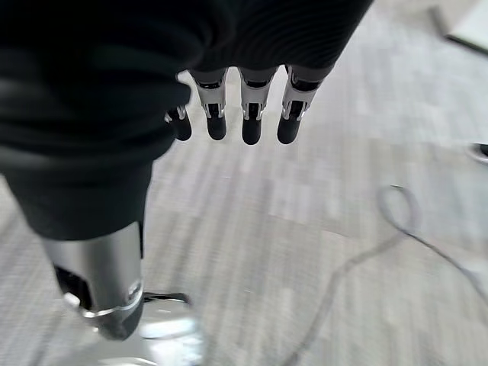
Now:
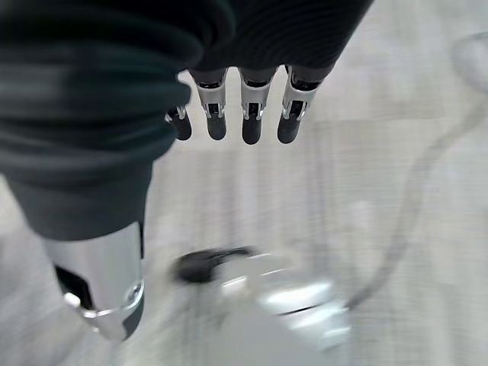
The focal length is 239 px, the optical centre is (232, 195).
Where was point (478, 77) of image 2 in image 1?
[395, 217]
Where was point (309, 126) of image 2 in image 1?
[262, 217]
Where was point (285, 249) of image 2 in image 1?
[215, 314]
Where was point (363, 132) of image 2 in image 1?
[301, 233]
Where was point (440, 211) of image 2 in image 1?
[349, 314]
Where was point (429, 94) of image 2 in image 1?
[355, 220]
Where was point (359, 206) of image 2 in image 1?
[285, 292]
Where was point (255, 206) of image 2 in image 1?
[201, 268]
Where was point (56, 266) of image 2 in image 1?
on the gripper
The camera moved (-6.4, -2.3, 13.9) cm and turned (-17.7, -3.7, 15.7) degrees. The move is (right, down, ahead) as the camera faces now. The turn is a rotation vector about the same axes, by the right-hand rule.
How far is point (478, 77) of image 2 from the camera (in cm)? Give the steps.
Match in image 1: (395, 217)
Lens distortion: too large to triangulate
Estimated depth ≈ 61.1 cm
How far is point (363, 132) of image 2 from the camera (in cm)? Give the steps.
Match in image 1: (301, 233)
Lens distortion: small
Without the rotation = (301, 233) rotated by (17.7, 3.7, -15.7) degrees = (317, 136)
Parallax in x = 317 − 363 = -46 px
Pixels from centre = 317 − 232 = 85 px
Depth = (focal length × move right − pixels from centre × move ahead) ÷ parallax = (239 × (-6.4) − 85 × 13.9) ÷ (-46) = (-1529.6 − 1181.5) ÷ (-46) = -2711.1 ÷ (-46) = 58.9 cm
